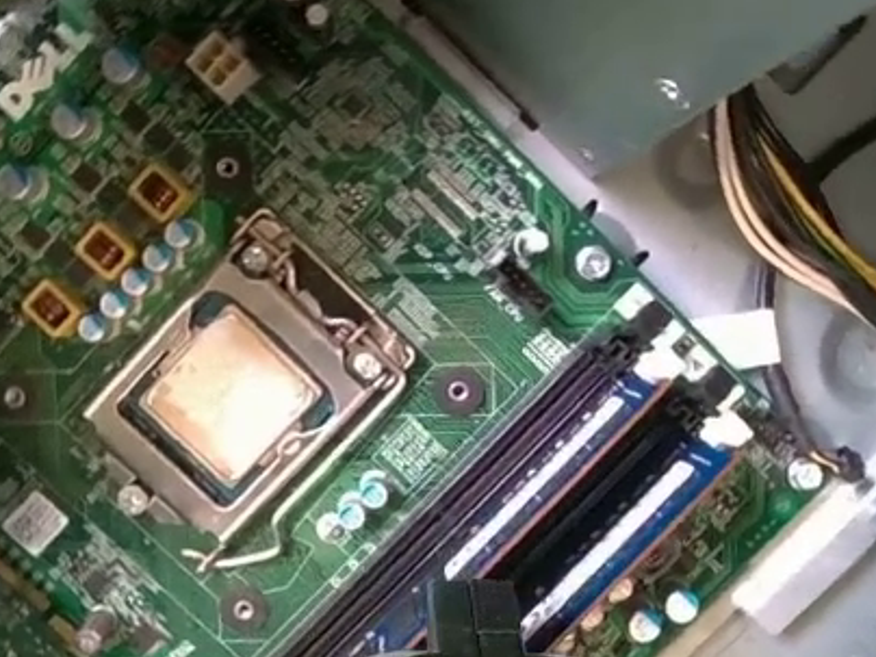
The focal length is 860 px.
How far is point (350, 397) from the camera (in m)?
0.200
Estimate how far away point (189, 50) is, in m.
0.193
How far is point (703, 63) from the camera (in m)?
0.118
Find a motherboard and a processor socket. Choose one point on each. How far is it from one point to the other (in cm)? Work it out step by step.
Motherboard: at (235, 348), depth ≈ 19.9 cm
Processor socket: at (278, 361), depth ≈ 19.9 cm
Offset across the image ≈ 1.0 cm
Depth offset = 19.9 - 19.9 = 0.0 cm
Total distance = √(offset across the image² + depth offset²) = √(1.0² + 0.0²) = 1.0 cm
